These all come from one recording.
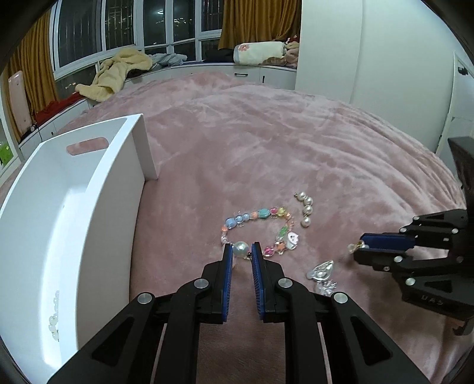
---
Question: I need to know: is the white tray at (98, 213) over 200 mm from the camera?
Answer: No

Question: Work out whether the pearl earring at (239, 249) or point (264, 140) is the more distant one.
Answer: Point (264, 140)

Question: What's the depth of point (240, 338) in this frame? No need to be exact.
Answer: 119 mm

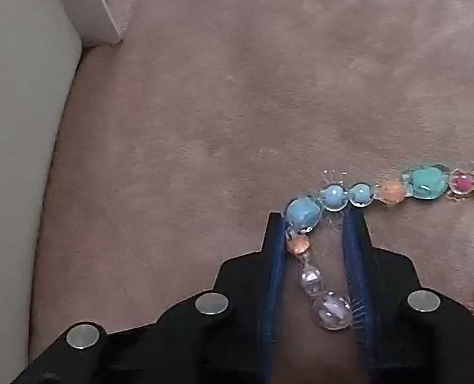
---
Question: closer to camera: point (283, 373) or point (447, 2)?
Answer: Point (283, 373)

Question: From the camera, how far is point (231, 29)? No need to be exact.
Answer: 167 mm

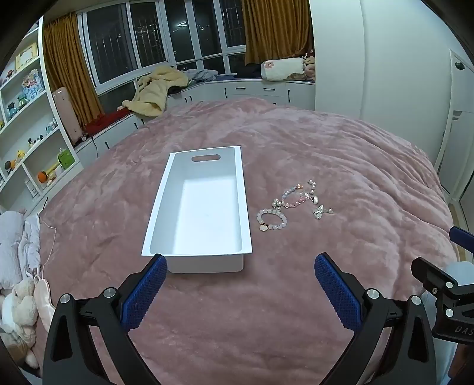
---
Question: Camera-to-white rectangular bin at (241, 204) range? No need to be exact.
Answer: 331 mm

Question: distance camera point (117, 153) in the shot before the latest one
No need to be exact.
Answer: 153 mm

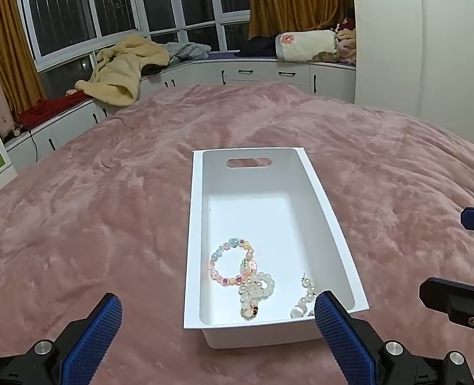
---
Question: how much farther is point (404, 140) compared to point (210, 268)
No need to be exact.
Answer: 286 mm

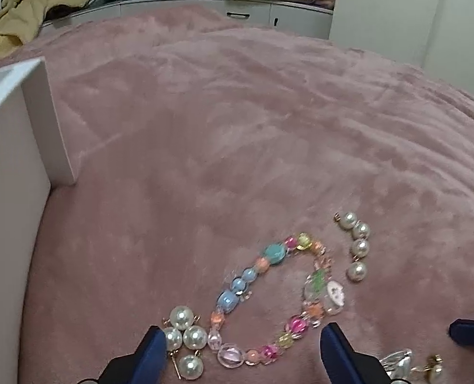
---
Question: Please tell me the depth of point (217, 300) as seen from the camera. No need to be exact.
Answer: 139 mm

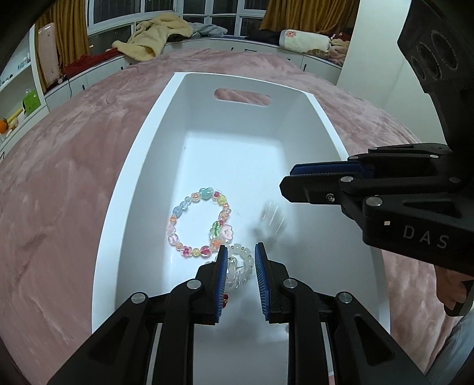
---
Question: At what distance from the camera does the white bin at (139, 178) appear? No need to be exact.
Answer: 99 mm

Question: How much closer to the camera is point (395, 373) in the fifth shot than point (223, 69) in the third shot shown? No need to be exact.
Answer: 2141 mm

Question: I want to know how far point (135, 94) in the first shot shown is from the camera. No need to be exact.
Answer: 630 mm

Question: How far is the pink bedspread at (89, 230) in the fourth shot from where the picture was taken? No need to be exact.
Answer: 405 mm

